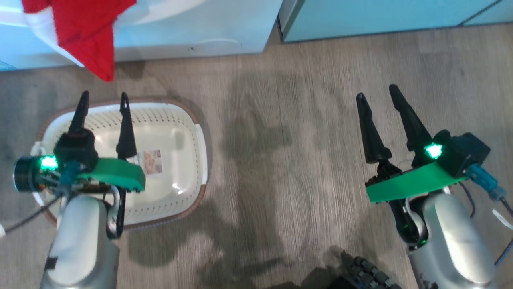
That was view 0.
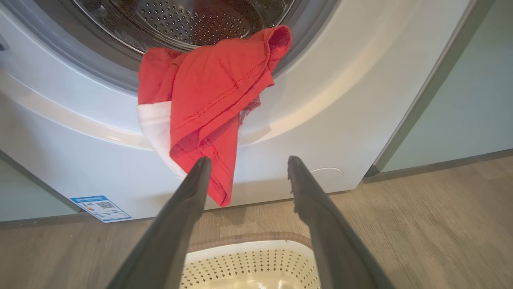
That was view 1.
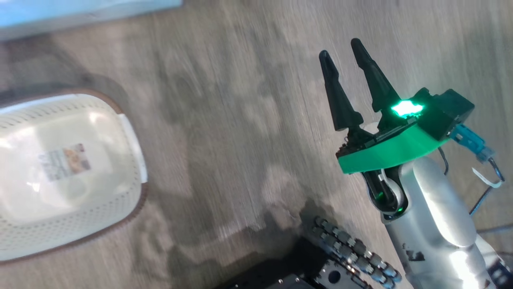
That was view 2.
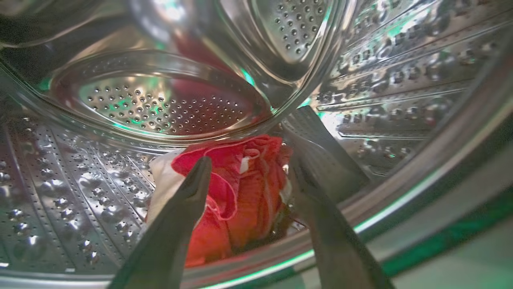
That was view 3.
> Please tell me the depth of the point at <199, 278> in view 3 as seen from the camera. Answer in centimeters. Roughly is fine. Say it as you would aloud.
sixteen centimetres
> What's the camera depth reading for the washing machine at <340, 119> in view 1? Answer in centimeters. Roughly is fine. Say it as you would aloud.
thirty centimetres
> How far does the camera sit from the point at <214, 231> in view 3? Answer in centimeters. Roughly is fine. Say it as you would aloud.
twenty-one centimetres
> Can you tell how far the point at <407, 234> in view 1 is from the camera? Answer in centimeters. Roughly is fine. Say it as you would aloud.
forty-two centimetres
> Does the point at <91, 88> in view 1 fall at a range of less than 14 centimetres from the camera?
no
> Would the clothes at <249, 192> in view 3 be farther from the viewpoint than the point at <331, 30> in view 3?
no
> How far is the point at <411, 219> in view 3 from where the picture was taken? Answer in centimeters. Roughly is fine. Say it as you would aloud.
eleven centimetres
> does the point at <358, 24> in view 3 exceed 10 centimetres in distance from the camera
yes
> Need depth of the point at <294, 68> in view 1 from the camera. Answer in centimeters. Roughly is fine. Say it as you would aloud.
twenty-five centimetres
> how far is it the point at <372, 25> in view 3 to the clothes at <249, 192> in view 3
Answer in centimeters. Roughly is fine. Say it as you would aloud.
twenty-six centimetres
